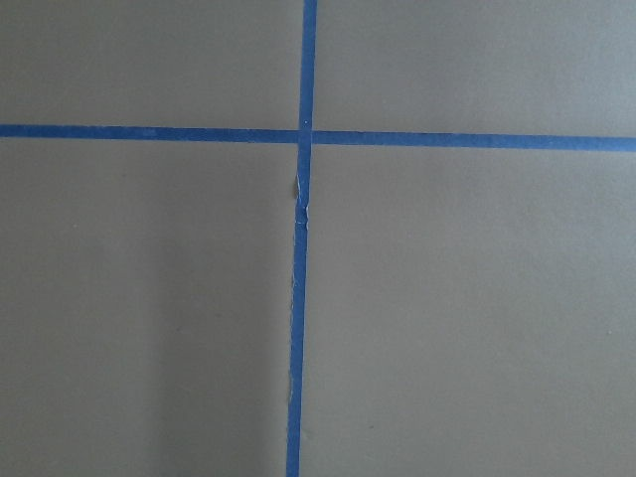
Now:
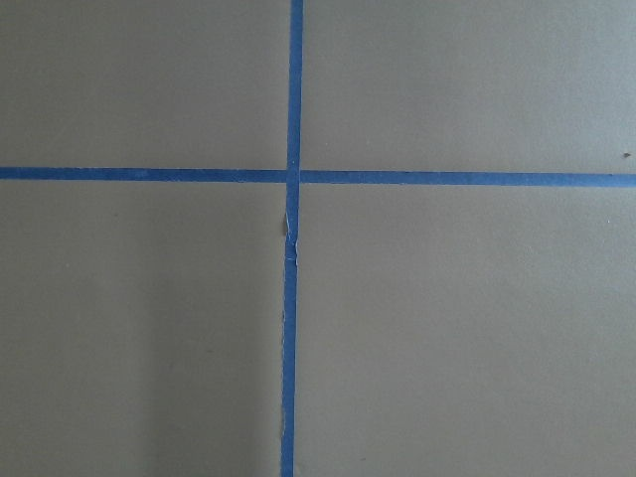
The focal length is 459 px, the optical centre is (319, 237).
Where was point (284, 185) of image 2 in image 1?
[296, 146]
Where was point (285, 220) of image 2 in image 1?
[296, 182]
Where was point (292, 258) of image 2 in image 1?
[303, 222]
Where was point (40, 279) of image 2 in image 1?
[48, 239]
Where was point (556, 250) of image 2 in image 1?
[579, 218]
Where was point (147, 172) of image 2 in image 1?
[155, 131]
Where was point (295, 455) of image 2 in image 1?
[303, 421]
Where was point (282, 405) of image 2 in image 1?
[291, 371]
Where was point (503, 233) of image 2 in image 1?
[523, 199]
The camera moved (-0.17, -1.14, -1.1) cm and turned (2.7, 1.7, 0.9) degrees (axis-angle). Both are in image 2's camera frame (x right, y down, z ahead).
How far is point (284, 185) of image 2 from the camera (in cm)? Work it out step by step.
Same point in image 1: (296, 146)
Lens distortion: small
Corrected for the turn = (296, 146) rotated by (-2.7, -1.7, -0.9) degrees = (281, 169)
Shift in y = 169 − 185 = -16 px
Pixels from centre = 169 − 237 = -68 px
Depth = (focal length × move down − pixels from centre × move ahead) ÷ shift = (459 × (-1.14) − (-68) × (-1.1)) ÷ (-16) = (-523.26 − 74.8) ÷ (-16) = -598.06 ÷ (-16) = 37.4 cm
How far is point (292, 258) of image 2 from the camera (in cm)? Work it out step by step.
Same point in image 1: (303, 222)
Lens distortion: small
Corrected for the turn = (303, 222) rotated by (-2.7, -1.7, -0.9) degrees = (289, 244)
Shift in y = 244 − 258 = -14 px
Pixels from centre = 244 − 237 = 7 px
Depth = (focal length × move down − pixels from centre × move ahead) ÷ shift = (459 × (-1.14) − 7 × (-1.1)) ÷ (-14) = (-523.26 − (-7.7)) ÷ (-14) = -515.56 ÷ (-14) = 36.8 cm
